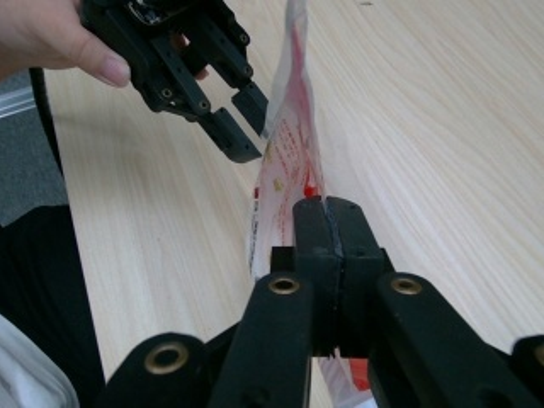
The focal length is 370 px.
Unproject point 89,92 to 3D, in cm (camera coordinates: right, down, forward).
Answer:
(-19.5, -12.0, 40.5)

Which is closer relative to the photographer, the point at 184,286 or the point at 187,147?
the point at 184,286

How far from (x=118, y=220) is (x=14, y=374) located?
0.15 metres

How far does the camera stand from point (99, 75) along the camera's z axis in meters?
0.21

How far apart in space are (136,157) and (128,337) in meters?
0.17

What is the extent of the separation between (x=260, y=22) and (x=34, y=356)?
0.41 metres

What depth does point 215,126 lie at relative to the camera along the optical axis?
234 mm

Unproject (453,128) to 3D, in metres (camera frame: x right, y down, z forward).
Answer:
(0.178, -0.074, 0.352)

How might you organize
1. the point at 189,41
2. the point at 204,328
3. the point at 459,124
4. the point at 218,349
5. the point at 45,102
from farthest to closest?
the point at 45,102 → the point at 459,124 → the point at 204,328 → the point at 189,41 → the point at 218,349

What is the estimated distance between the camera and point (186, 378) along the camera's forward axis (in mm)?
55

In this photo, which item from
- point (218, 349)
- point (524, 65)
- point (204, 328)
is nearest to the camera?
point (218, 349)

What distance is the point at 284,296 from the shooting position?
0.228ft

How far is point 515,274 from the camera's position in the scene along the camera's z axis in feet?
0.94

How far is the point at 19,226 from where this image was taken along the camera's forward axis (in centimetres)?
43.9

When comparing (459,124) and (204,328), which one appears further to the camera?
(459,124)

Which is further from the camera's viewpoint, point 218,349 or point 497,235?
point 497,235

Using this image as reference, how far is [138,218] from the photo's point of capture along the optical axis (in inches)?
13.18

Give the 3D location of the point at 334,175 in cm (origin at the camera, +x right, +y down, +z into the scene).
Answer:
(5.8, -2.6, 34.0)

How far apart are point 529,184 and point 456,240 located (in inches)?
3.67

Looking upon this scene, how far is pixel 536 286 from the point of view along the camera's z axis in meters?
0.28

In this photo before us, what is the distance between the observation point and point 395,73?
0.39 meters

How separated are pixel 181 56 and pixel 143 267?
0.561 ft

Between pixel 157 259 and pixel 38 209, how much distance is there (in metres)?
0.25
